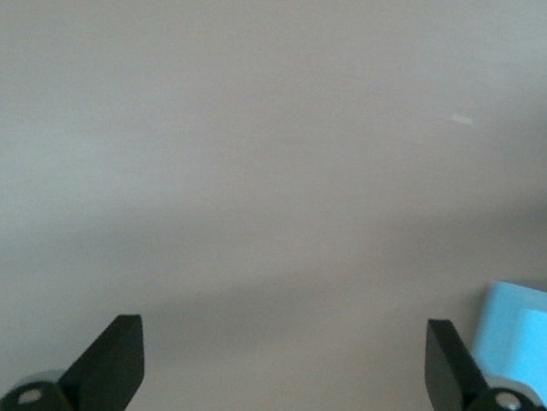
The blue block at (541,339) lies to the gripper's right.
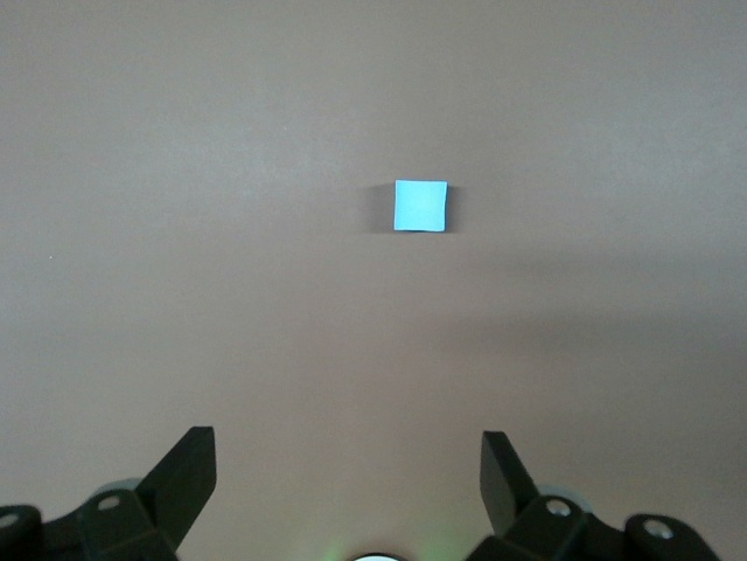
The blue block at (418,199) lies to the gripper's right.
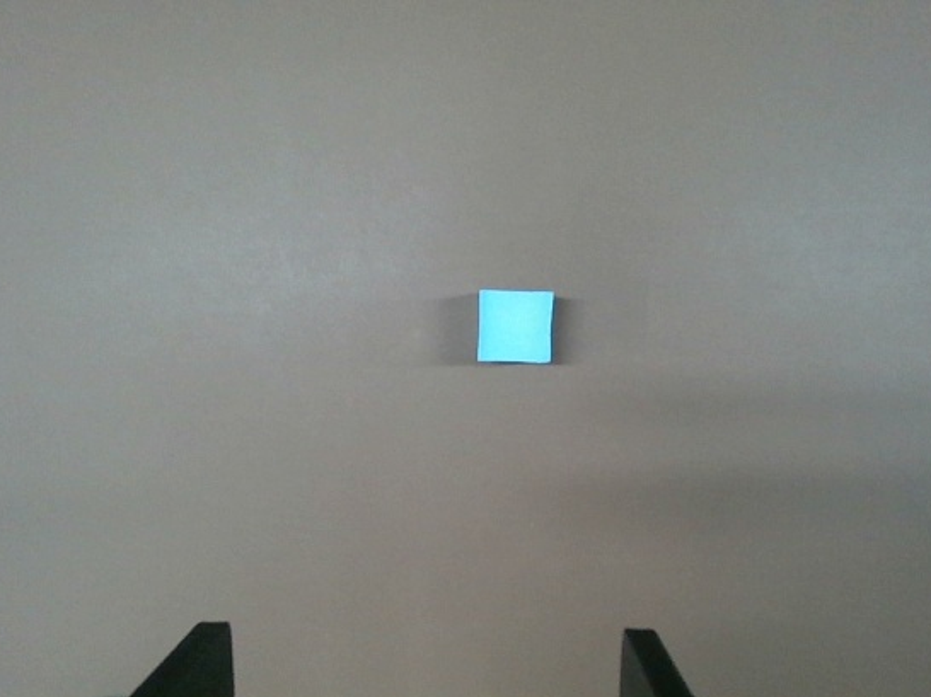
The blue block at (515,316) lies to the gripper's right.
